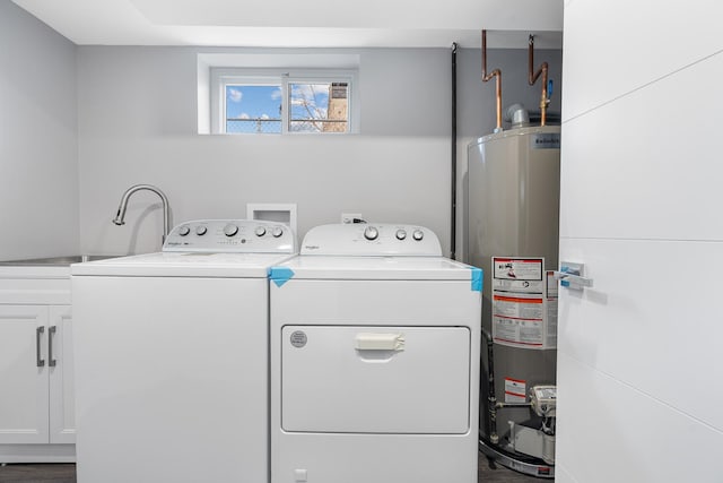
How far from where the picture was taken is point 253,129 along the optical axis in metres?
2.18

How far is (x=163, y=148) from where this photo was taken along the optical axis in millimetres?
1987

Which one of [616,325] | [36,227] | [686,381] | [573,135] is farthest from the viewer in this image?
[36,227]

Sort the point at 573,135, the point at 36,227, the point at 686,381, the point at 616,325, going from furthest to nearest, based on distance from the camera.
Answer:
the point at 36,227 → the point at 573,135 → the point at 616,325 → the point at 686,381

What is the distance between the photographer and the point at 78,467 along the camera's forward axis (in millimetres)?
1175

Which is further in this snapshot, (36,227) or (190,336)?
(36,227)

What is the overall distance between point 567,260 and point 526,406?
2.49ft

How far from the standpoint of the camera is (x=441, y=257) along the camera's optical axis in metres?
1.73

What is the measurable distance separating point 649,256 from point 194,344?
1.23 m

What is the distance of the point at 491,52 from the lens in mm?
1970

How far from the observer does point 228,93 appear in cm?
218

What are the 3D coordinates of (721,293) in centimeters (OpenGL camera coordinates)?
(59, -8, -59)

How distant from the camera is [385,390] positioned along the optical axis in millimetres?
1153

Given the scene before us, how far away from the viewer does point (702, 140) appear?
618mm

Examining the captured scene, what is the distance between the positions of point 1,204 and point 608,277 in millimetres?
2319

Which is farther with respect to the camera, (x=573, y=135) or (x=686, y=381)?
(x=573, y=135)

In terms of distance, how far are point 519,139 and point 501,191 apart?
0.21 metres

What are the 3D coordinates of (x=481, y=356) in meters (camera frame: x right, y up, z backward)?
(0.55, -0.53, -1.64)

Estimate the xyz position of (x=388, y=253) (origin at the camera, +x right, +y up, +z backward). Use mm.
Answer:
(126, -59, -1702)

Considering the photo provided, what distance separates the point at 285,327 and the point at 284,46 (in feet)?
5.17

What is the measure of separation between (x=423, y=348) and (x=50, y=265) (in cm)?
152

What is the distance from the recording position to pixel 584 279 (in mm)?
929

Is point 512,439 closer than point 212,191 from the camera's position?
Yes
